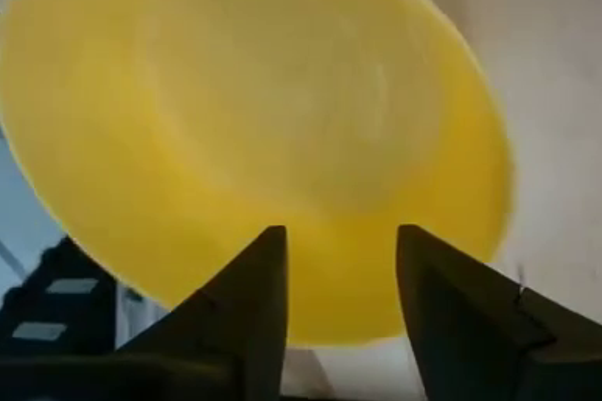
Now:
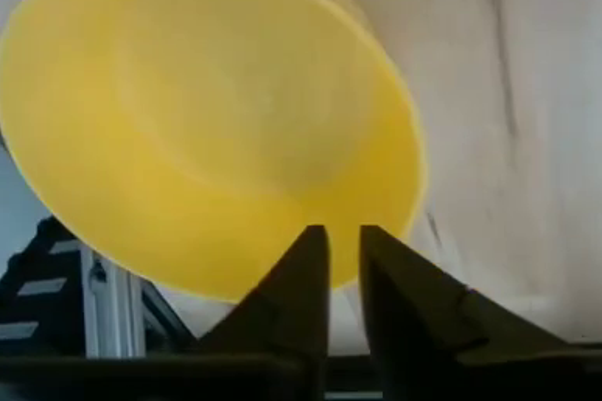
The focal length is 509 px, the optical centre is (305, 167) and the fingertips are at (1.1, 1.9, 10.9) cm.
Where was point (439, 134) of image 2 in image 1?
[547, 182]
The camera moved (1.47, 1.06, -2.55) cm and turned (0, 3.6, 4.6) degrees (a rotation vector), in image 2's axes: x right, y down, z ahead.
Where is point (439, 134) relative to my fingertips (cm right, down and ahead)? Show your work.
In image 1: (547, 182)
Lens distortion: small
With the camera's turn undone = (547, 182) rotated by (0, -3.6, -4.6) degrees = (509, 164)
Parallax in x = 509 - 439 = 70 px
Pixels from centre = 509 - 305 = 204 px
Depth = (focal length * move right - pixels from centre * move ahead) / parallax = (509 * 1.47 - 204 * (-2.55)) / 70 = (748.23 - (-520.2)) / 70 = 1268.43 / 70 = 18.1 cm
Right of the camera = (x - centre x) * depth / focal length = (439 - 305) * 18.1 / 509 = 4.8 cm
Down from the camera = (y - centre y) * depth / focal length = (134 - 167) * 18.1 / 509 = -1.2 cm
From the fingertips = (right, down, depth) - fingertips = (4.8, -1.2, 18.1) - (1.1, 1.9, 10.9) = (3.7, -3.1, 7.2) cm
Between the fingers? no
